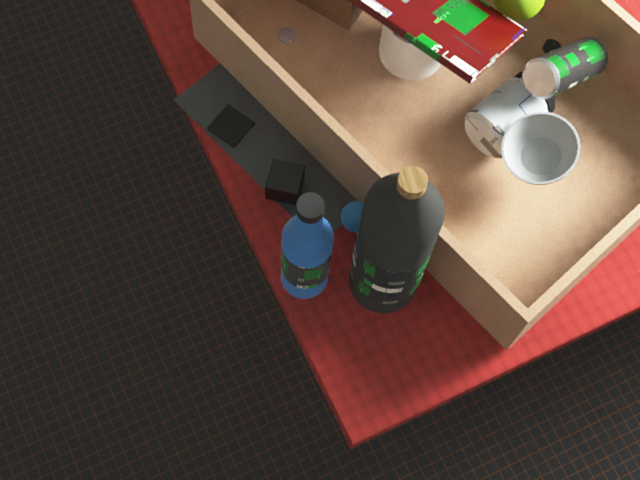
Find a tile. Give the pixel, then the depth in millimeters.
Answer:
(230, 126), 1436 millimeters

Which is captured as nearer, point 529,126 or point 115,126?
point 529,126

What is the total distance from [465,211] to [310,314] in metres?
0.25

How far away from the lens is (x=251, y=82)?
1.43 metres

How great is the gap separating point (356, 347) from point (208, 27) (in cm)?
46.1

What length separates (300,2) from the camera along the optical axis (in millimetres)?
1512

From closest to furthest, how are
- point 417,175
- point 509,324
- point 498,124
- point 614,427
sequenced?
point 417,175
point 509,324
point 498,124
point 614,427

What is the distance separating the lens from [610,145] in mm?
1455

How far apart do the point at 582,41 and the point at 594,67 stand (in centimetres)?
3.9

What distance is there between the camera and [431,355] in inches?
52.84

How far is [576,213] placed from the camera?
4.649 feet

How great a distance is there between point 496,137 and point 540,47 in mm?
204

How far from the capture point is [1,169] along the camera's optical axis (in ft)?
7.01

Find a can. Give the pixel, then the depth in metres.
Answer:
[565,67], 1.349 metres

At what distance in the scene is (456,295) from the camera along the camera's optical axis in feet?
4.46

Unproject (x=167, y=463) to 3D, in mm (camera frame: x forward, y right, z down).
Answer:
(1943, -274, 402)

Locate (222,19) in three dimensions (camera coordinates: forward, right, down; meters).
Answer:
(1.364, -0.123, -0.278)

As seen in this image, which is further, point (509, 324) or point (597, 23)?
point (597, 23)

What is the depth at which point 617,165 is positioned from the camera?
1445mm
